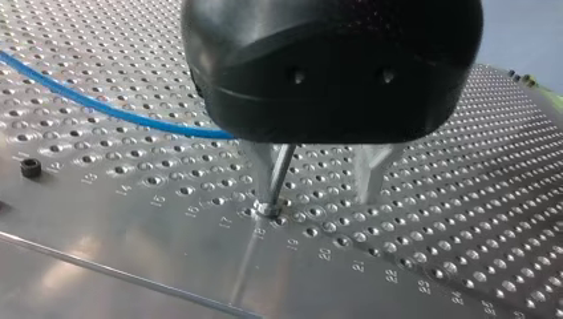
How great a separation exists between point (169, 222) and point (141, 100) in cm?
13.5

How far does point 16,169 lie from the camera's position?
0.22 metres

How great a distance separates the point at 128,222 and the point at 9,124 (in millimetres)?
108

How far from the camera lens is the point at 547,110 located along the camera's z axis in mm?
628

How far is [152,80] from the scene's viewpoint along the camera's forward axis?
13.58 inches

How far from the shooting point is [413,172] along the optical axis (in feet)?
1.13

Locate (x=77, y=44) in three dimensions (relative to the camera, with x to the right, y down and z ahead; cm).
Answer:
(-18.6, -11.4, 36.1)

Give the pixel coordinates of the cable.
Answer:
(98, 105)

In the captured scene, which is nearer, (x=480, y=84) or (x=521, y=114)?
(x=521, y=114)

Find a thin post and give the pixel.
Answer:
[282, 165]

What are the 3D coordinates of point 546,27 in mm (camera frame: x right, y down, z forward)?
(626, -348, 970)

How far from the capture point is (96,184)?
22.8 cm

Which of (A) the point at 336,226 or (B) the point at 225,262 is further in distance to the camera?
(A) the point at 336,226

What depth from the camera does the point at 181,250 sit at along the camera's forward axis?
0.683ft

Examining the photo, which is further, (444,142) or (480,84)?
(480,84)

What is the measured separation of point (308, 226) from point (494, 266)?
13.1 cm

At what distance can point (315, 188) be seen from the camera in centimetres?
28.6

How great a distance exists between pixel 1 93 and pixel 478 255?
0.34 metres

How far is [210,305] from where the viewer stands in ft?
0.62
